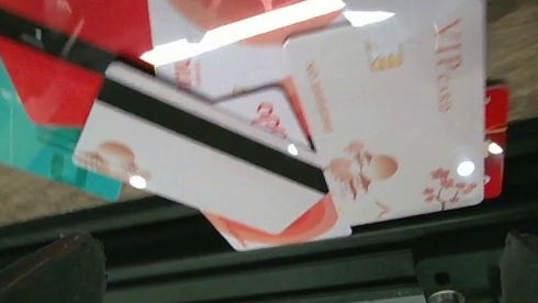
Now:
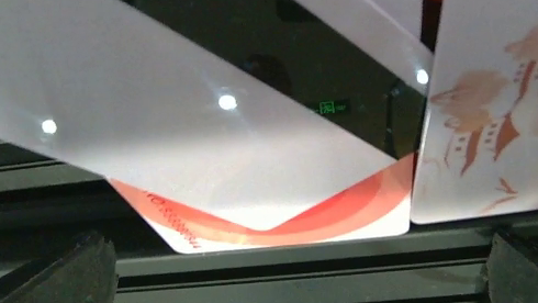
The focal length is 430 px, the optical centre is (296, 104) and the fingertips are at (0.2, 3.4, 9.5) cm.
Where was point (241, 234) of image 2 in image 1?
[266, 237]
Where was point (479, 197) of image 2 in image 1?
[370, 211]
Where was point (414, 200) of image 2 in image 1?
[341, 214]
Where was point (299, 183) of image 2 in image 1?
[285, 207]
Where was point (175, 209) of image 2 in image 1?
[231, 224]
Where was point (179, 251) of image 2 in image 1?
[236, 250]
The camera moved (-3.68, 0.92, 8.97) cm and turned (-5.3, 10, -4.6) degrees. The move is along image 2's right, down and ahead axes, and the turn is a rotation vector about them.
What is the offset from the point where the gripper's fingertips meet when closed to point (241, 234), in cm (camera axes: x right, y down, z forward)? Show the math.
In image 1: (266, 237)
Lens distortion: small
With the camera's turn undone = (266, 237) rotated by (5.3, -10, 4.6) degrees = (181, 192)
Disparity in x = 181 - 241 = -60 px
Pixels from centre = 181 - 296 = -115 px
Depth = (focal length * move right - pixels from centre * move ahead) / disparity = (430 * (-3.68) - (-115) * 8.97) / (-60) = (-1582.4 - (-1031.55)) / (-60) = -550.85 / (-60) = 9.2 cm
Right of the camera = (x - centre x) * depth / focal length = (241 - 296) * 9.2 / 430 = -1.2 cm
Down from the camera = (y - centre y) * depth / focal length = (234 - 104) * 9.2 / 430 = 2.8 cm
Offset = (right, down, depth) - fingertips = (-1.2, 2.8, 9.2) - (0.2, 3.4, 9.5) = (-1.4, -0.6, -0.3) cm
Between the fingers? yes
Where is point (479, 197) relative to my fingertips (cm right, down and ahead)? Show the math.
In image 1: (370, 211)
Lens distortion: small
With the camera's turn undone = (370, 211) rotated by (5.3, -10, 4.6) degrees = (287, 171)
Disparity in x = 287 - 479 = -192 px
Pixels from centre = 287 - 296 = -9 px
Depth = (focal length * move right - pixels from centre * move ahead) / disparity = (430 * (-3.68) - (-9) * 8.97) / (-192) = (-1582.4 - (-80.73)) / (-192) = -1501.67 / (-192) = 7.8 cm
Right of the camera = (x - centre x) * depth / focal length = (479 - 296) * 7.8 / 430 = 3.3 cm
Down from the camera = (y - centre y) * depth / focal length = (197 - 104) * 7.8 / 430 = 1.7 cm
Offset = (right, down, depth) - fingertips = (3.3, 1.7, 7.8) - (0.2, 3.4, 9.5) = (3.1, -1.7, -1.7) cm
Between the fingers? no
